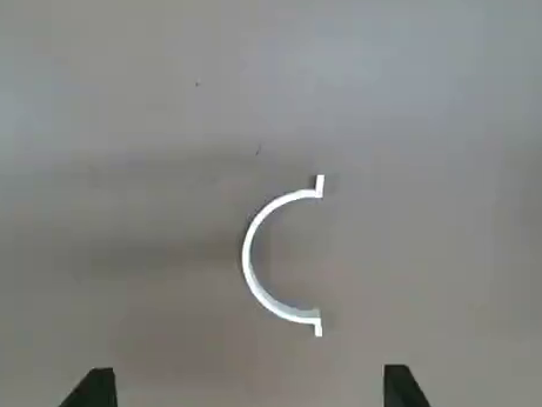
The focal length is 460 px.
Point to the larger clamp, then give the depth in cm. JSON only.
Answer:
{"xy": [248, 258], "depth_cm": 53.9}

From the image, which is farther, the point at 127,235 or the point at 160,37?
the point at 127,235

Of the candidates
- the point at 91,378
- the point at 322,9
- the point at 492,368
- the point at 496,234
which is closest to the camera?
the point at 91,378

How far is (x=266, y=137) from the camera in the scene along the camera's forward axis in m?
0.51

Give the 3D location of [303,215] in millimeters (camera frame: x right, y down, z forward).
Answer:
(38, 14, 528)

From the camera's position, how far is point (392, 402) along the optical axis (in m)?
0.13

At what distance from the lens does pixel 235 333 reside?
56.3 centimetres

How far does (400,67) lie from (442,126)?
0.08 meters

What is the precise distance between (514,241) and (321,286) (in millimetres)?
232

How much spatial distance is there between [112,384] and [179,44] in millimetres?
417

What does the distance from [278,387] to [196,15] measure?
0.45 metres

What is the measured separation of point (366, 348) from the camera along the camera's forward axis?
561 mm

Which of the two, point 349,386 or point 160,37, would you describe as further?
point 349,386

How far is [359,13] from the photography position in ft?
1.57

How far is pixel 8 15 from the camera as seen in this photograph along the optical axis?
1.622 ft

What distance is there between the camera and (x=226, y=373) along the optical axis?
0.58 metres

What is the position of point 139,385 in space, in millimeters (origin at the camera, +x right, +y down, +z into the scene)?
(-170, 234, 584)

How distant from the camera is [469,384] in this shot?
0.57m
